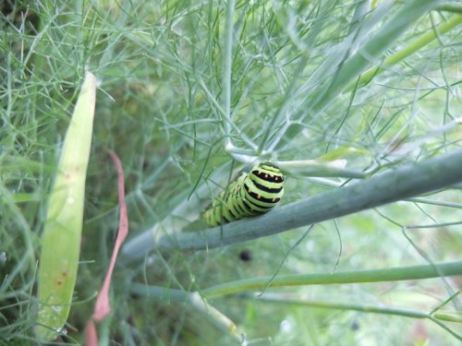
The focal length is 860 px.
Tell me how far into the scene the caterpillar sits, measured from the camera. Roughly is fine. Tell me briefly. The depth is 21 centimetres.
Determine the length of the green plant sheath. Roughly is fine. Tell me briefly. It comes to about 6 centimetres.
